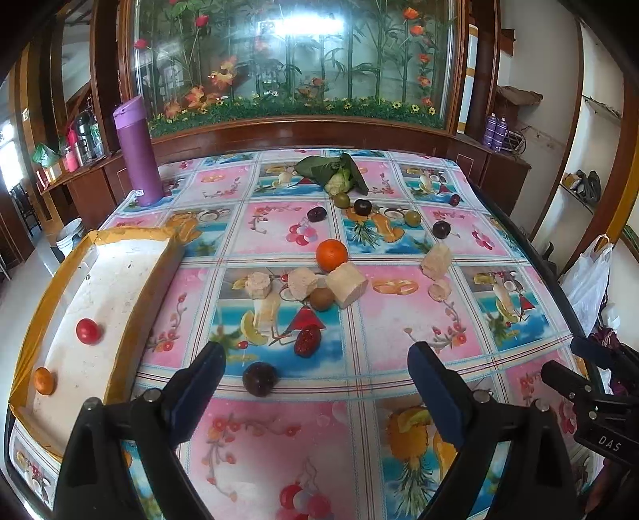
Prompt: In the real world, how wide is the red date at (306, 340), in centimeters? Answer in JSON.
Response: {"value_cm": 2.0}

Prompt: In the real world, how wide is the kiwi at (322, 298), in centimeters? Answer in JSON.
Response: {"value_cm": 2.3}

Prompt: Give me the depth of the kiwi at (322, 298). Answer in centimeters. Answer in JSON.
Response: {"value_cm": 22.2}

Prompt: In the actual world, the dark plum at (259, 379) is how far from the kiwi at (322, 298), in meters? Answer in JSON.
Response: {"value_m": 0.092}

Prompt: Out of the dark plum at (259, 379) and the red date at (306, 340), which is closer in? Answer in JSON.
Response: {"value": "dark plum"}

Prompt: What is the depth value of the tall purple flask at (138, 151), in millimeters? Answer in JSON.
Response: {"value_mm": 321}

